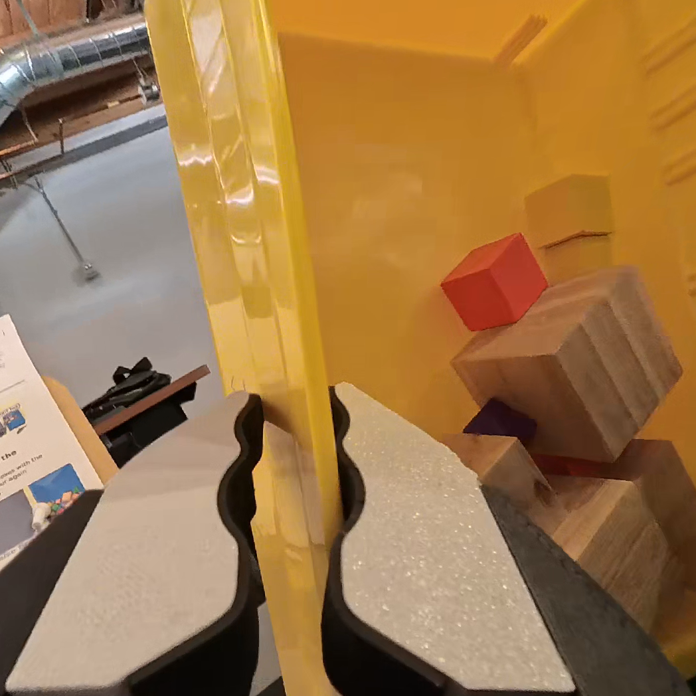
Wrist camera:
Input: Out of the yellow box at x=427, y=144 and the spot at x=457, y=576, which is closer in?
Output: spot at x=457, y=576
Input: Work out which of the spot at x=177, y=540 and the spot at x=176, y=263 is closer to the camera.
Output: spot at x=177, y=540
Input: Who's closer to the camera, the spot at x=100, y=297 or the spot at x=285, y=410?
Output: spot at x=285, y=410
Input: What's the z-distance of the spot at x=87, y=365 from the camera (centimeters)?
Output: 417.9
